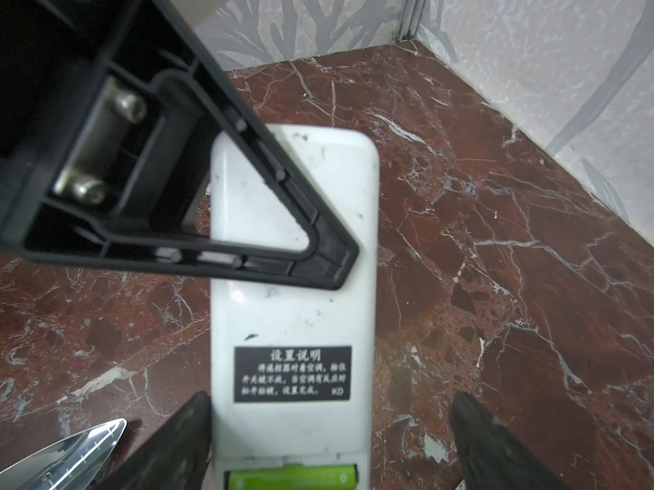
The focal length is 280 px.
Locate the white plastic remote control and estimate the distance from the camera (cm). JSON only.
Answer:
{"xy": [292, 313], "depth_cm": 8.6}

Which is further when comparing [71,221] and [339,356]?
[339,356]

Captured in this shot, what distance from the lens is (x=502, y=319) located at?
27.4 centimetres

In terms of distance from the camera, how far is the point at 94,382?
0.730 ft

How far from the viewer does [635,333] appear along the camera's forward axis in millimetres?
278

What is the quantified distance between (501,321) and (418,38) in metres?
0.601

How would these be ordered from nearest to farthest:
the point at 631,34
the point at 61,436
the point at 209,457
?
the point at 209,457 → the point at 61,436 → the point at 631,34

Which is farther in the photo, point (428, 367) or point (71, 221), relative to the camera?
point (428, 367)

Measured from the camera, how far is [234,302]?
0.084 meters

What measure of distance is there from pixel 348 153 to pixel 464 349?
0.241 m

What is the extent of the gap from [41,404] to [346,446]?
263 millimetres

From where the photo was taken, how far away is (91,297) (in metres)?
0.256

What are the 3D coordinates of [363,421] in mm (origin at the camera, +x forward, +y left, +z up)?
(91, -12, -55)

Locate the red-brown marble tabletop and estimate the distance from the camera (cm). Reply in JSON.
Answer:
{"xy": [542, 297], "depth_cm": 29.1}

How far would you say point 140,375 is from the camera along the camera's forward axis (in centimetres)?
22.8

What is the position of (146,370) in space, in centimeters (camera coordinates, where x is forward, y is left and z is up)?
(22.9, 14.9, -9.8)

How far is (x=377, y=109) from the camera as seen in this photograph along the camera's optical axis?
0.437 m

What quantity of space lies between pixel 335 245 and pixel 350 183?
19 millimetres

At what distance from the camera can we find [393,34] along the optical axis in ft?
2.050
